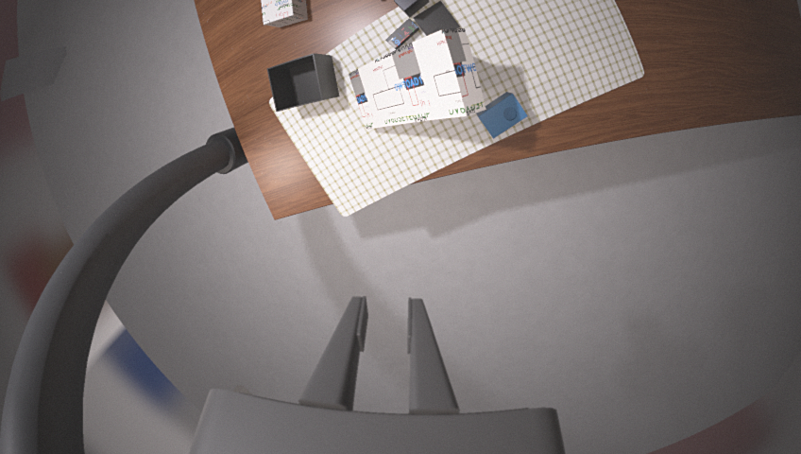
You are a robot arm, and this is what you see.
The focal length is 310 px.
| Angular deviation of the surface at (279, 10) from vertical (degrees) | 90 |
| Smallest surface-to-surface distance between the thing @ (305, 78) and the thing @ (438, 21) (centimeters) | 14.8 |
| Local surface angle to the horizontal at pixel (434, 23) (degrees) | 0 |
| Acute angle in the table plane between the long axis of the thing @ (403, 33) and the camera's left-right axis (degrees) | 43 |
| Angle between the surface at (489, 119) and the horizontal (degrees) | 0 |
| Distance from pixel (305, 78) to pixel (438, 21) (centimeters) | 24.3 |
